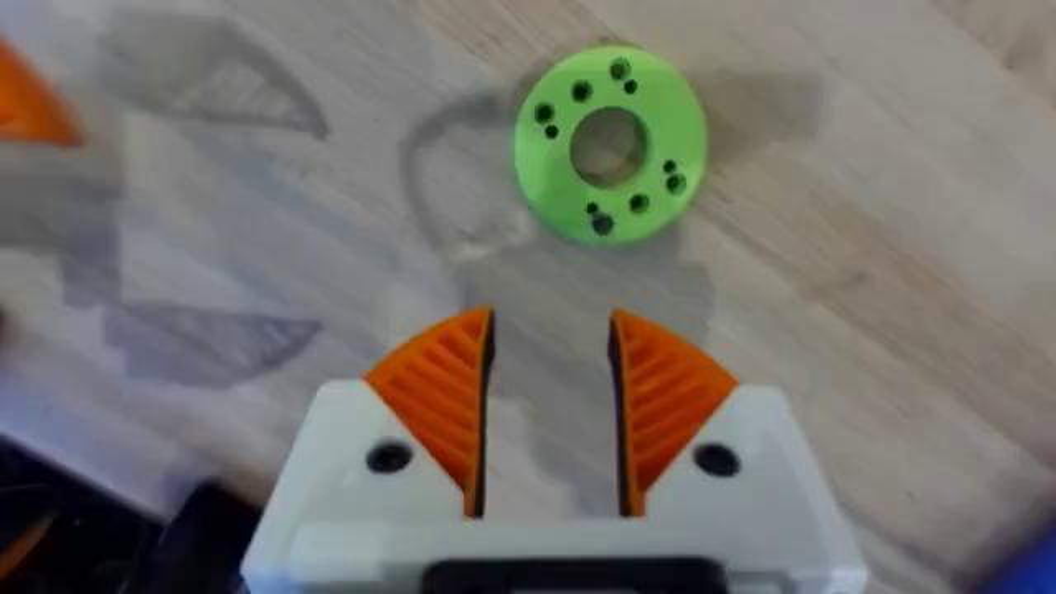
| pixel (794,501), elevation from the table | 23 cm |
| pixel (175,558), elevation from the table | 5 cm |
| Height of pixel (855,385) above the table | 0 cm |
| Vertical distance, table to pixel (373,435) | 22 cm |
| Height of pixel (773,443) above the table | 22 cm |
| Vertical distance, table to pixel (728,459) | 22 cm |
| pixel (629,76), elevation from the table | 2 cm |
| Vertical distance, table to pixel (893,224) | 0 cm |
